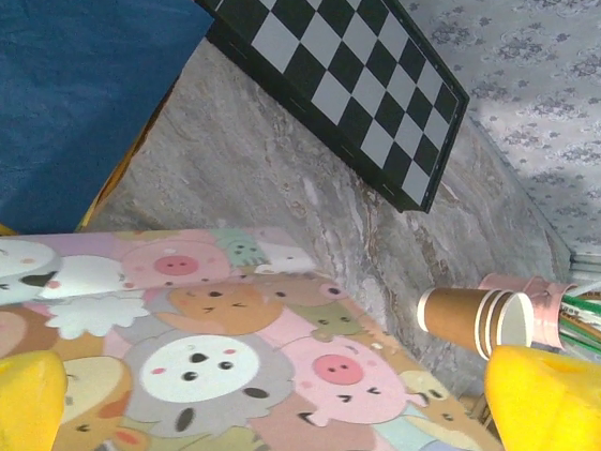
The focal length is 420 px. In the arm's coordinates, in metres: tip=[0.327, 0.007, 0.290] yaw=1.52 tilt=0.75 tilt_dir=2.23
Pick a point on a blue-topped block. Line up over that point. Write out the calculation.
Blue-topped block: pixel (35, 75)
Where the gripper would land: (100, 284)
Error right in the picture ≈ -0.026 m
Error up in the picture ≈ 0.124 m
Picture right, in the arm's axes = (cos(yaw), sin(yaw)) = (cos(1.52), sin(1.52)) = (0.051, 0.999)
Picture up, in the arm's axes = (-sin(yaw), cos(yaw)) = (-0.999, 0.051)
Move = error right * picture right + error up * picture up = -0.026 * (0.051, 0.999) + 0.124 * (-0.999, 0.051) = (-0.125, -0.020) m
Target = tip + move = (0.327, 0.007) + (-0.125, -0.020) = (0.202, -0.013) m
Length of the move = sqrt((-0.125)^2 + (-0.020)^2) = 0.127 m
Lined up before the move (within 0.02 m)? 0.127 >= 0.02, so no
